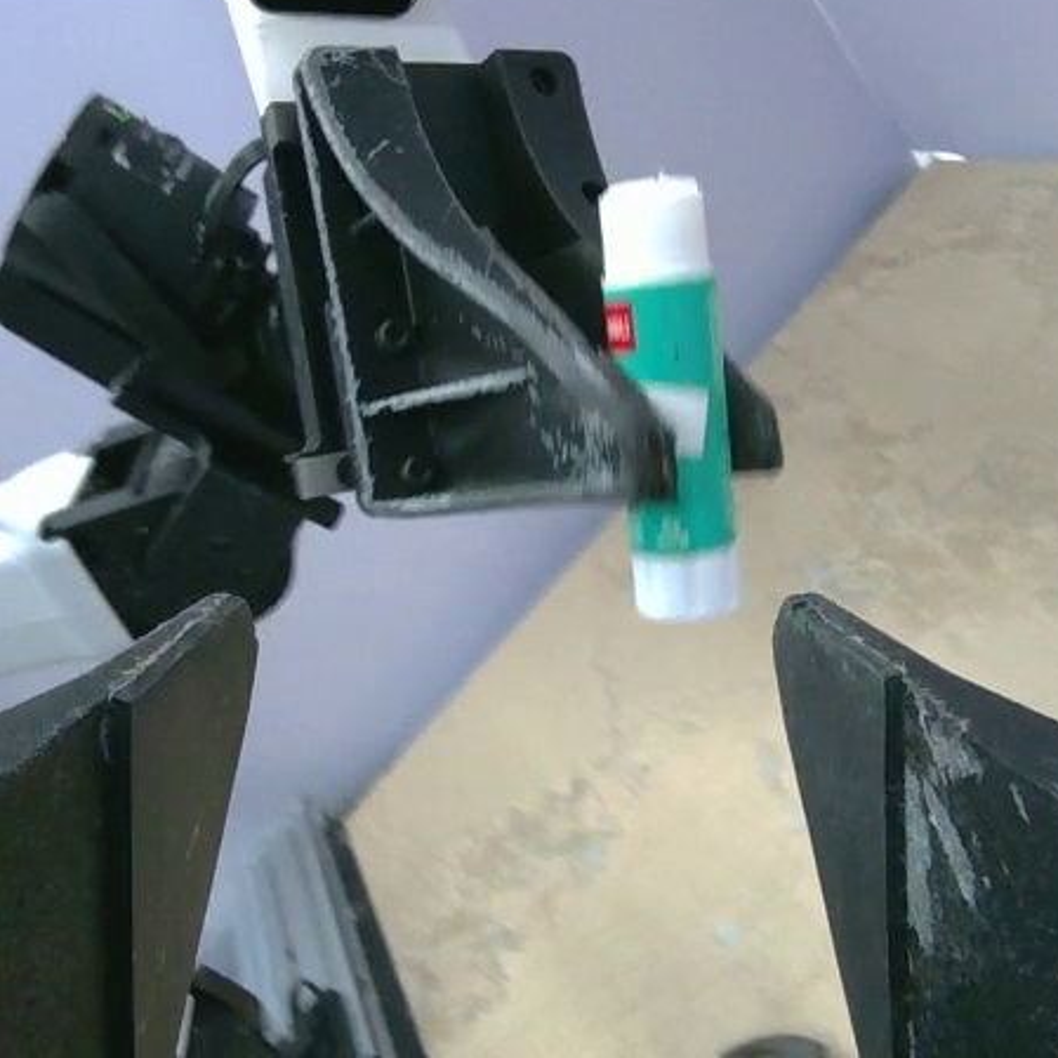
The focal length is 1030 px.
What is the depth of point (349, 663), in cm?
82.3
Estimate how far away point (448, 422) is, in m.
0.219
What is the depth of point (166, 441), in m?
0.327
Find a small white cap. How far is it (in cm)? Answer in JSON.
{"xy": [649, 208], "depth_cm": 16.8}
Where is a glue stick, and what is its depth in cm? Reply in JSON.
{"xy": [663, 338], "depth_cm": 17.1}
